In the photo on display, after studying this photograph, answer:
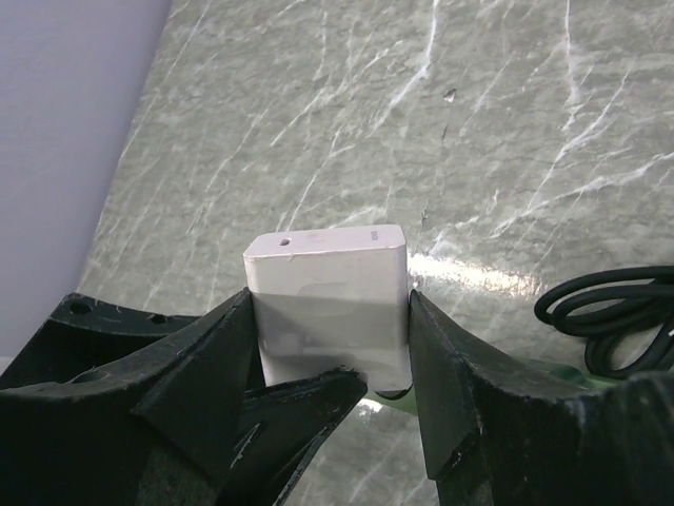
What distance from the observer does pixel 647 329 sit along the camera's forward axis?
24.0cm

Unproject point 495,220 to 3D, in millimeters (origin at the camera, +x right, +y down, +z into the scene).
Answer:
(110, -22, 302)

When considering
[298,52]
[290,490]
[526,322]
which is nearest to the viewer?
[290,490]

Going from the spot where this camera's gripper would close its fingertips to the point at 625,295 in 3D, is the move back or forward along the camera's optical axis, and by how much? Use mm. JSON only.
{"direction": "forward", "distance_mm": 77}

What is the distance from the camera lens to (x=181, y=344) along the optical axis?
0.094 meters

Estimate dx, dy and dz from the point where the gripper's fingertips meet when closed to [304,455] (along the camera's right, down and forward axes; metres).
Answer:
(-0.009, 0.056, 0.000)

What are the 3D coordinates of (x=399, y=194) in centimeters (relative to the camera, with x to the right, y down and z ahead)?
(4.6, -4.7, 35.0)

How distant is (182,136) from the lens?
1.778ft

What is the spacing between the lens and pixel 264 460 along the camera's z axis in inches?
5.86

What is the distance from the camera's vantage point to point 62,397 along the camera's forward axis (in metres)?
0.049

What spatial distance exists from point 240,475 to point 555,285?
223mm

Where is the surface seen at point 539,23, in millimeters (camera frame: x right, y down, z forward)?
(152, -176, 318)

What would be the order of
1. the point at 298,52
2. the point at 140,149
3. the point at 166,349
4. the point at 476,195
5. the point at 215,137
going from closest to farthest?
the point at 166,349
the point at 476,195
the point at 298,52
the point at 215,137
the point at 140,149

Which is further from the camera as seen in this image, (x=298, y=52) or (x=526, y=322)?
(x=298, y=52)

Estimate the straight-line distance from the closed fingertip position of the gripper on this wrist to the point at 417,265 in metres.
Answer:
0.188

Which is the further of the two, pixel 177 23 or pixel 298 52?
pixel 177 23

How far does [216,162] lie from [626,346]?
0.436m

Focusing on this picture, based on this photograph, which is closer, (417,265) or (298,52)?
(417,265)

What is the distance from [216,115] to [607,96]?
0.416 metres

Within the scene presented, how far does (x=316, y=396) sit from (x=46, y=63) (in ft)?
2.198

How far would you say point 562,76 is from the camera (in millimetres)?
300

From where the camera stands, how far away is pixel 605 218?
0.870 feet

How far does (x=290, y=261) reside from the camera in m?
0.135

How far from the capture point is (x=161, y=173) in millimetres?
549

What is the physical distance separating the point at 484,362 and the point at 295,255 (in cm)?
7.0

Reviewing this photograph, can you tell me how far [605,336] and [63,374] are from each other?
275 millimetres

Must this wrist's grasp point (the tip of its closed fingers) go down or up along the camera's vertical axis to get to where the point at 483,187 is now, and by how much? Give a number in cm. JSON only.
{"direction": "up", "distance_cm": 6.7}
